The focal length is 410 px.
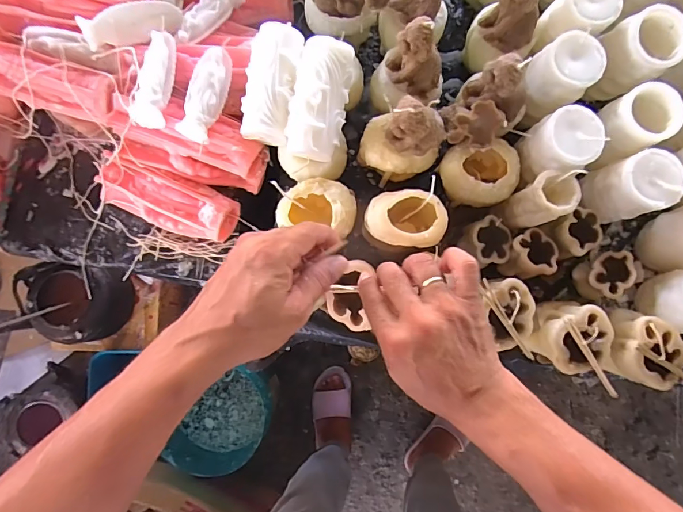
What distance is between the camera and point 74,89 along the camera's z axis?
430 millimetres

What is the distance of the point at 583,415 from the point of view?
44.10 inches

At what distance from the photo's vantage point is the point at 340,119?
0.410 meters

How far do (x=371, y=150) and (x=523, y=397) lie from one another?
0.901 ft

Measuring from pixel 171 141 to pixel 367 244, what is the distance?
24.4 centimetres

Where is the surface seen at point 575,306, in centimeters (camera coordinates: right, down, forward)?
(24.1, 5.3, 42.8)

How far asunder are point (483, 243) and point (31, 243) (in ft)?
1.750

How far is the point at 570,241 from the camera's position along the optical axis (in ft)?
1.456

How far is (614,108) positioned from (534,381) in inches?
36.18

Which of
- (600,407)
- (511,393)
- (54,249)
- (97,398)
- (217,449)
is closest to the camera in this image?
(97,398)

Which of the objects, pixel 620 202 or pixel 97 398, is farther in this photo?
pixel 620 202

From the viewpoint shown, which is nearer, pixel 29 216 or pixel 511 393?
pixel 511 393

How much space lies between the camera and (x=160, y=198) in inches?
18.45

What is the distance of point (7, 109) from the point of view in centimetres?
46.8

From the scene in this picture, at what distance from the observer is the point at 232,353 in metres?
0.284

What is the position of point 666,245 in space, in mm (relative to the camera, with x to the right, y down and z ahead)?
(349, -11, 444)

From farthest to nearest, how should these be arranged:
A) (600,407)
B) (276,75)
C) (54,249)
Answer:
(600,407) → (54,249) → (276,75)

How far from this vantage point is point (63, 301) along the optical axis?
35.88 inches

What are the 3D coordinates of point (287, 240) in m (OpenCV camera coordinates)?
(-0.040, -0.011, 0.302)

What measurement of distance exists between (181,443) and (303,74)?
2.954 ft

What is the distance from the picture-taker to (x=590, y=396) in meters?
1.125

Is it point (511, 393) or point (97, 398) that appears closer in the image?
point (97, 398)

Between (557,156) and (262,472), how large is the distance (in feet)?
3.390
